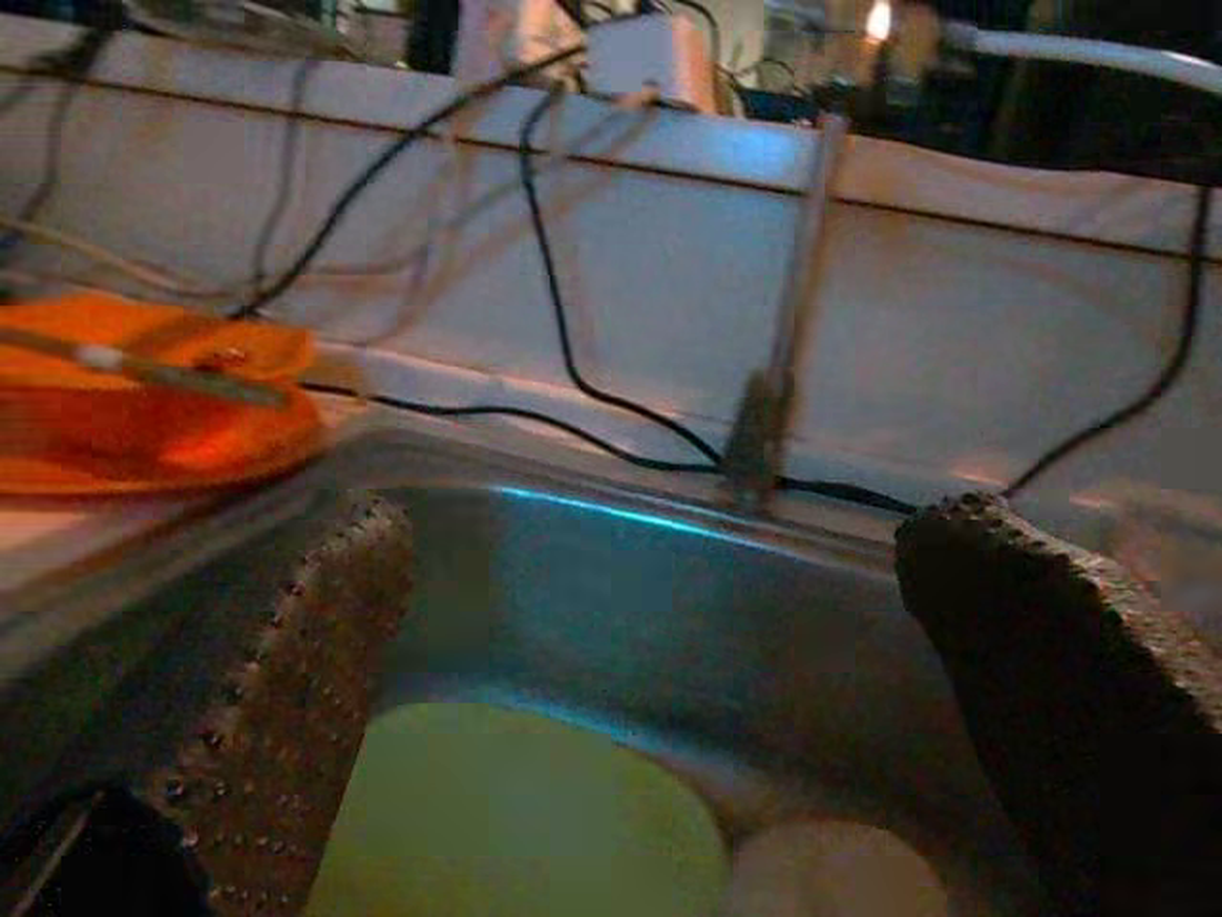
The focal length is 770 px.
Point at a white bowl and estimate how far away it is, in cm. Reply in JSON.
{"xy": [841, 877], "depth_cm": 38.3}
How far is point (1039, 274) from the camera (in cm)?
45.1
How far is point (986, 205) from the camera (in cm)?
44.2
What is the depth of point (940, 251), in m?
0.462
